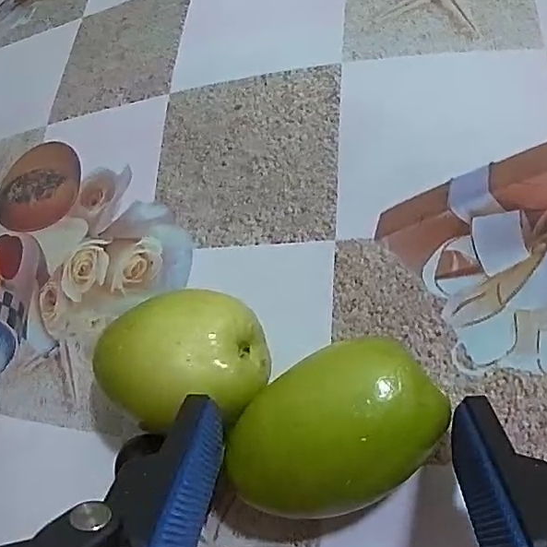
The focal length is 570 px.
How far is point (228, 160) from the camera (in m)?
0.184
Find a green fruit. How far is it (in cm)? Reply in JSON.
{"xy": [351, 419], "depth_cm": 11.4}
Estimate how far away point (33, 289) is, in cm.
19.5
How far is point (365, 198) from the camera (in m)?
0.164
